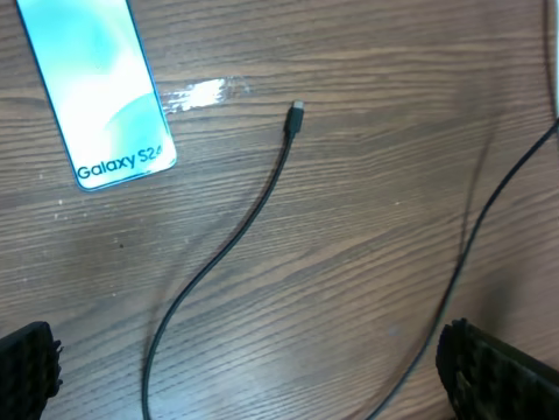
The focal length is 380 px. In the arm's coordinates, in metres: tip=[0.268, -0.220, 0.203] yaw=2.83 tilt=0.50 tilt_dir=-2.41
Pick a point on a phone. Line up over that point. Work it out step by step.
Phone: at (83, 34)
Going straight down, the gripper lands at: (167, 246)
Gap right in the image: about -0.061 m
Gap up in the image: about 0.153 m
Image right, in the arm's axes = (cos(yaw), sin(yaw)) = (cos(2.83), sin(2.83)) = (-0.952, 0.307)
Image up, in the arm's axes = (-sin(yaw), cos(yaw)) = (-0.307, -0.952)
Move = gap right * image right + gap up * image up = -0.061 * (-0.952, 0.307) + 0.153 * (-0.307, -0.952) = (0.011, -0.164) m
Goal = tip + move = (0.268, -0.220) + (0.011, -0.164) = (0.279, -0.384) m
Length of the move = sqrt(0.011^2 + (-0.164)^2) = 0.164 m
Lined up to begin with (within 0.02 m)? 0.164 >= 0.02, so no
